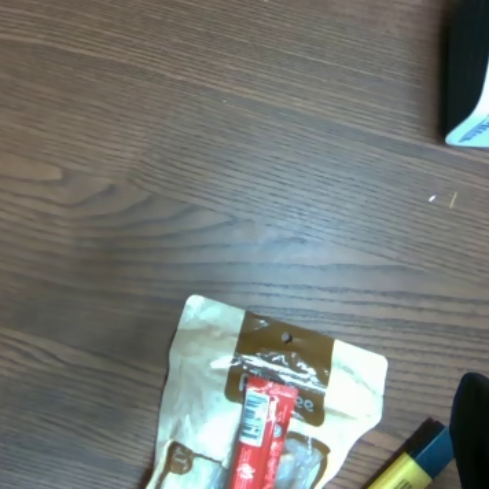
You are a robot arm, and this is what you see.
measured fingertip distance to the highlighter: 29 cm
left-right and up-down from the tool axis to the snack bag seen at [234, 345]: 2 cm to the right, 13 cm down
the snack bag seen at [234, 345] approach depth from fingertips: 18 cm
